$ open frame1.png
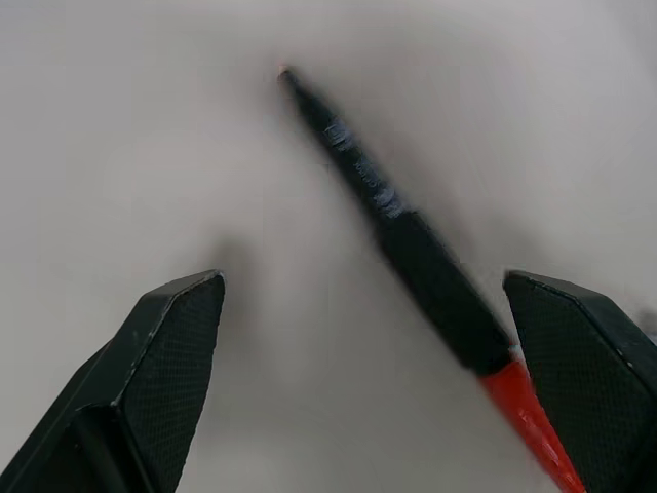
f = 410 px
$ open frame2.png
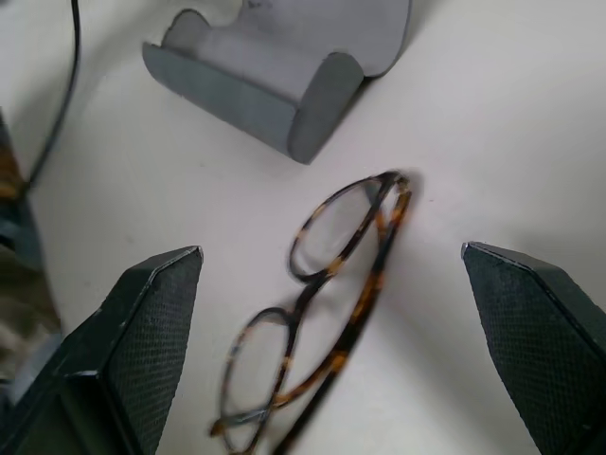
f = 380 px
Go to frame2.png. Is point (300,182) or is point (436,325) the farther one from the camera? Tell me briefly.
Point (300,182).
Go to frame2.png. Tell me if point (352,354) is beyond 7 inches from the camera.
no
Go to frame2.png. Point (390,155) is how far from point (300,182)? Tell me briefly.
Somewhere around 2 inches.
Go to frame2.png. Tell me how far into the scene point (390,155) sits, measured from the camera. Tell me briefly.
I'd estimate 7 inches.
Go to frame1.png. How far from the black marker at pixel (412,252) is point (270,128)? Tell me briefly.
2 inches or so.
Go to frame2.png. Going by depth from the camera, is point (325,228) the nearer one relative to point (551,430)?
no
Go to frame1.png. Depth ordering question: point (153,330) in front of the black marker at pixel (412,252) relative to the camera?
yes
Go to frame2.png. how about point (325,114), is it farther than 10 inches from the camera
no
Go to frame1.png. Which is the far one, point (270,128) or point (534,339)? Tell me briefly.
Point (270,128) is more distant.
